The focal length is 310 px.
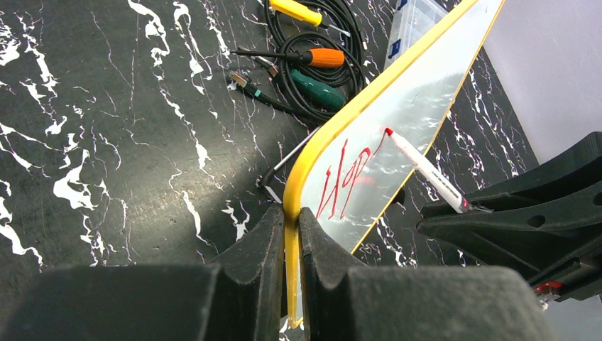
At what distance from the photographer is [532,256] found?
201 millimetres

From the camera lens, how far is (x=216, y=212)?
0.34 metres

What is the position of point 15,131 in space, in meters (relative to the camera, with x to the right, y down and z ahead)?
(-0.252, -0.038, 0.272)

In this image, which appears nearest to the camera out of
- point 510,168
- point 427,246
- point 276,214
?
point 276,214

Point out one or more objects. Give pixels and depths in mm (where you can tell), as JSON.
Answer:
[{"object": "coiled black cable", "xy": [284, 74]}, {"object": "hex key", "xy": [282, 160], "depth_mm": 391}]

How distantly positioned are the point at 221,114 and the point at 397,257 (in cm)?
31.7

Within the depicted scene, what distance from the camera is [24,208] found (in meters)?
0.26

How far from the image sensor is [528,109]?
0.71 m

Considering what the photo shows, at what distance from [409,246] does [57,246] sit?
0.43 metres

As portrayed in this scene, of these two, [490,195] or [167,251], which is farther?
[167,251]

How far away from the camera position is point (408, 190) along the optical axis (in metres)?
0.49

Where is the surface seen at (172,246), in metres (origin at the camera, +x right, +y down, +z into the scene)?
(-0.126, 0.075, 0.312)

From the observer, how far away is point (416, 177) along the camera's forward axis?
506 millimetres

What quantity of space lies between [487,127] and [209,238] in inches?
24.01

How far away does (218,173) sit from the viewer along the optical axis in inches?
13.82

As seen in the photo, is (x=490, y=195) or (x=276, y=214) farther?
(x=490, y=195)

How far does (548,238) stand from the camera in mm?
186

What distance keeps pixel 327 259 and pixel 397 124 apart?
6.05 inches
